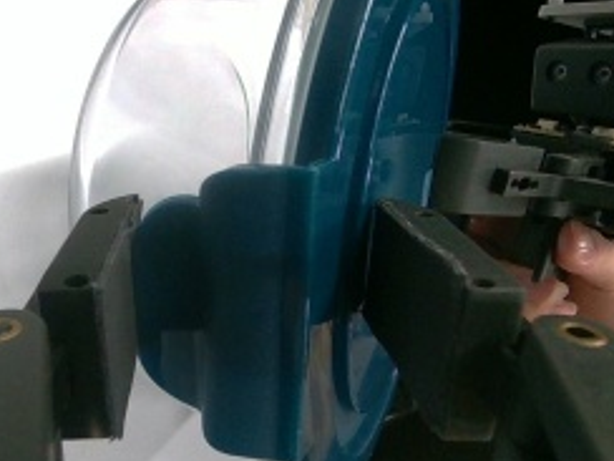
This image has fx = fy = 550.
Input: What is the true 3D distance from the surface at column 227, row 371 to the surface at column 74, row 74 (cm)?
Output: About 14.5 cm
Input: Estimate the camera's range to the surface at column 335, row 255. Report lengths in cm.
Output: About 10.6 cm
Input: Can you tell how far the surface at column 74, row 74 is from the camera (cm)?
Output: About 19.4 cm
Input: Need to know the nearer one: the surface at column 278, row 144 or the surface at column 94, row 142.
Output: The surface at column 278, row 144
Input: At what distance from the camera does the surface at column 66, row 190 appear (cm)?
Output: About 17.1 cm
Input: What's the range from the camera to the surface at column 227, row 371 (cm)?
Output: About 10.0 cm
Input: distance camera the surface at column 542, row 258
Report lengths in cm.
Output: About 24.3 cm
